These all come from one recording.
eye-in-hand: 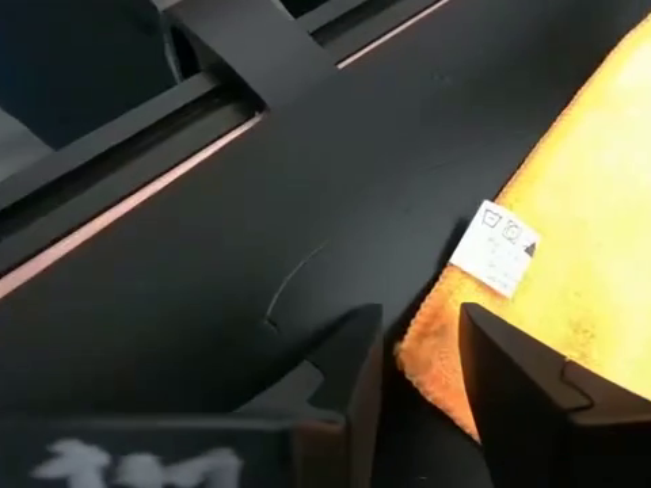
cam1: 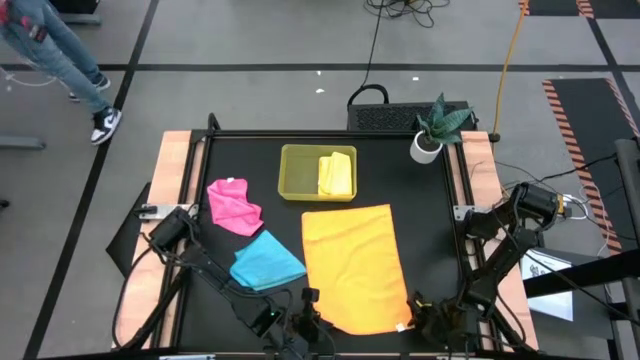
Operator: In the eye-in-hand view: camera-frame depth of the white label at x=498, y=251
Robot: The white label at x=498, y=251 sits about 12.2 centimetres away.
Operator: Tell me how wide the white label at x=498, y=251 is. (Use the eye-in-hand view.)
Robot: I'd estimate 2.0 centimetres.
